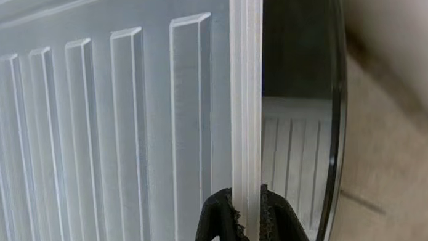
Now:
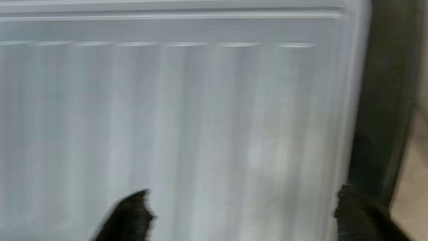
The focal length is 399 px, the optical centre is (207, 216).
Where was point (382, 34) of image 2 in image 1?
[308, 17]
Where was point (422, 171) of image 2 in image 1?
[418, 138]
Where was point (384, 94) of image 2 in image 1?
[319, 59]
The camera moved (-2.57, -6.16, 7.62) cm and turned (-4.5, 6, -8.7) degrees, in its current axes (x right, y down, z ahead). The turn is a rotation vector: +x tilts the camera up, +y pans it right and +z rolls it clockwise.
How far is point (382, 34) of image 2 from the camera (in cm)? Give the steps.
Same point in image 1: (308, 17)
Lens distortion: small
Without the rotation = (308, 17) rotated by (4.5, -6, 8.7) degrees = (299, -3)
Parallax in x = 299 - 382 = -83 px
Pixels from centre = 299 - 207 = 92 px
Depth = (focal length * move right - pixels from centre * move ahead) / parallax = (399 * (-2.57) - 92 * 7.62) / (-83) = (-1025.43 - 701.04) / (-83) = -1726.47 / (-83) = 20.8 cm
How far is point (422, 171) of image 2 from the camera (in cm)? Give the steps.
Same point in image 1: (418, 138)
Lens distortion: small
Without the rotation = (418, 138) rotated by (4.5, -6, 8.7) degrees = (381, 139)
Parallax in x = 381 - 422 = -41 px
Pixels from centre = 381 - 207 = 174 px
Depth = (focal length * move right - pixels from centre * move ahead) / parallax = (399 * (-2.57) - 174 * 7.62) / (-41) = (-1025.43 - 1325.88) / (-41) = -2351.31 / (-41) = 57.3 cm
